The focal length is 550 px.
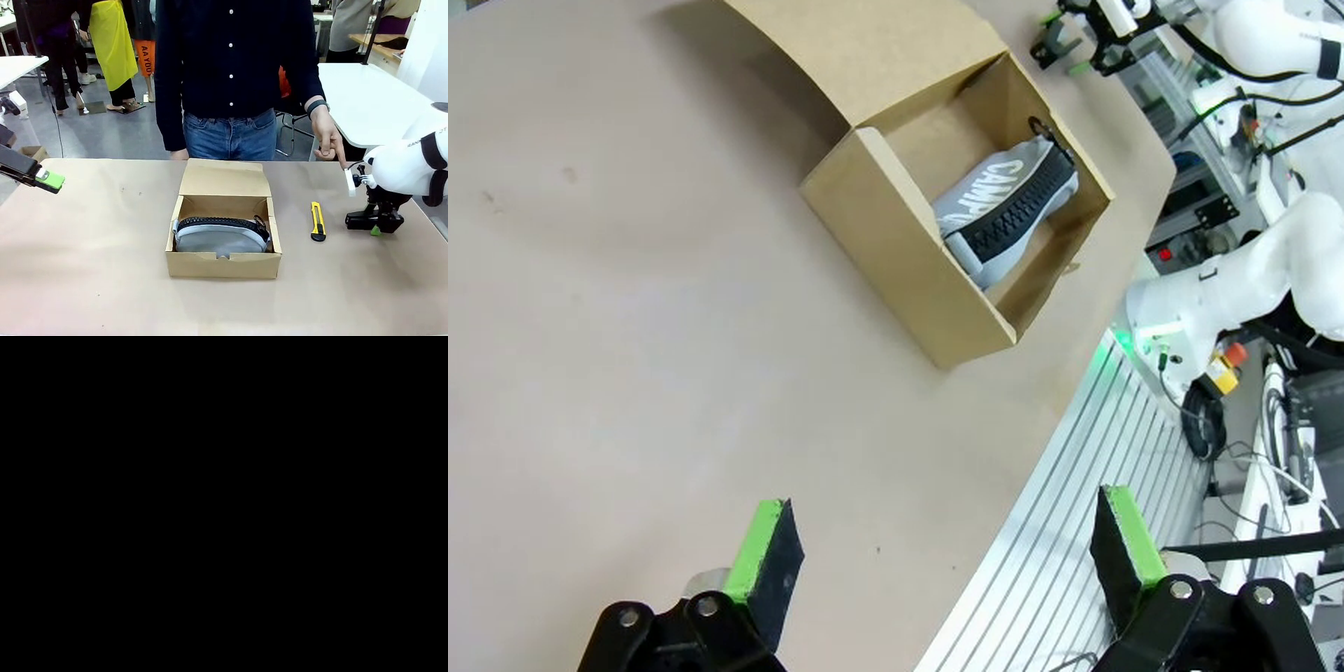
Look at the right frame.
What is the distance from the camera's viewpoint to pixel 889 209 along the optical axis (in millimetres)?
358

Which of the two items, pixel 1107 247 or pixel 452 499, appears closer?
pixel 452 499

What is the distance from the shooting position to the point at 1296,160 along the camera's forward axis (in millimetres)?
2455

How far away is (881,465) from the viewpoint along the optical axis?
38.2cm

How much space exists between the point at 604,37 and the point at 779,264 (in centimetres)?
23.5

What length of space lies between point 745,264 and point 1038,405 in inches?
11.27

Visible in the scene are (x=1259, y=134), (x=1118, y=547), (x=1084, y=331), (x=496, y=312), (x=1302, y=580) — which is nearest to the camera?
(x=1118, y=547)

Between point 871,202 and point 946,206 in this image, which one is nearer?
point 871,202

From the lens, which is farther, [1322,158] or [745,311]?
[1322,158]

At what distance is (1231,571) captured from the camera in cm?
70.3

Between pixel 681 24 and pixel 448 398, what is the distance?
333 millimetres

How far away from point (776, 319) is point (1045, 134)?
29.5cm

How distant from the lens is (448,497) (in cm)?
22.1

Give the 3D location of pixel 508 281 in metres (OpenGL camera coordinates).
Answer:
(-0.232, 0.033, -0.270)

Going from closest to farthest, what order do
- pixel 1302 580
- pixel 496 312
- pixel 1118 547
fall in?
pixel 1118 547 → pixel 496 312 → pixel 1302 580

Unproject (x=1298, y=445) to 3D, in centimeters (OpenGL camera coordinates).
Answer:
(86.7, -23.4, -94.6)

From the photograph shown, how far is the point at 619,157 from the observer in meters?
0.328

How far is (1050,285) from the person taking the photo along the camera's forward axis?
0.432 m

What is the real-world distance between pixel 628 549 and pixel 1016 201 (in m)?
0.343

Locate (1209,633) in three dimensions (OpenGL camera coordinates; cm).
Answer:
(5.8, -5.6, -8.0)

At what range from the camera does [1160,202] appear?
0.753 metres

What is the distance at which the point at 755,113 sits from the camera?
0.397 m

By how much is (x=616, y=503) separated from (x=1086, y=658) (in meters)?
0.639
